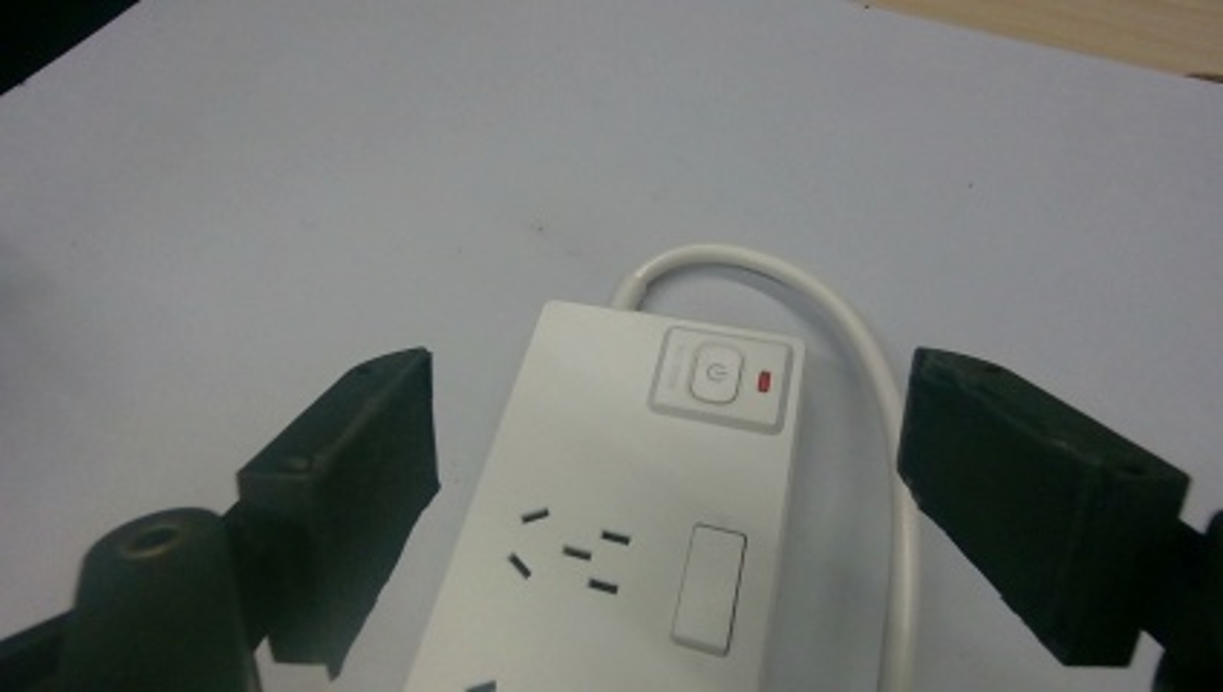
Prompt: How wide should I open the fingers to get around the power button located at (713, 379) in cm? Leave out the unit.
Response: 1.3

Prompt: Camera distance of the small red indicator located at (765, 382) in cm? Leave out the unit.
Response: 17.8

Prompt: How far into the scene is the power button located at (713, 379), counting from the camera in cm? Leave out the unit.
Response: 18.0

